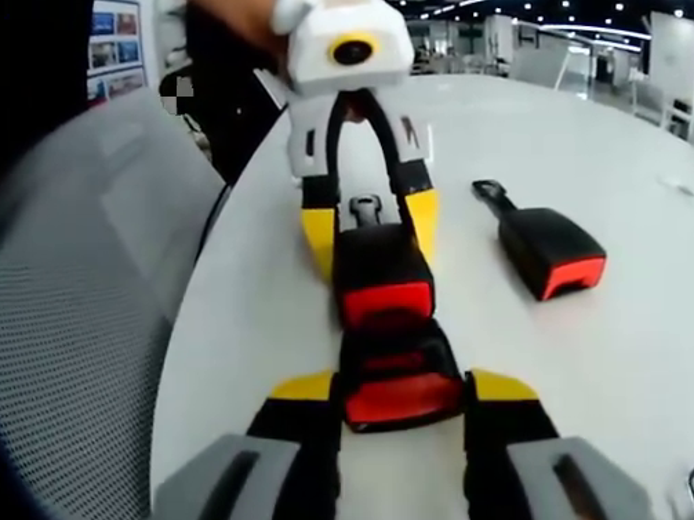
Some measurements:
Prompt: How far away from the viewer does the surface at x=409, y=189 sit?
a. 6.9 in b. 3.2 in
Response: a

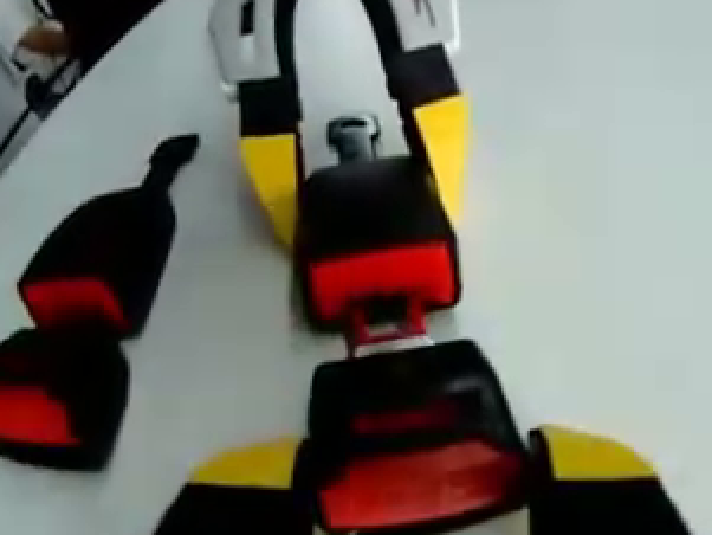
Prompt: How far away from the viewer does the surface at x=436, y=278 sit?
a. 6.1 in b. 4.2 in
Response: a

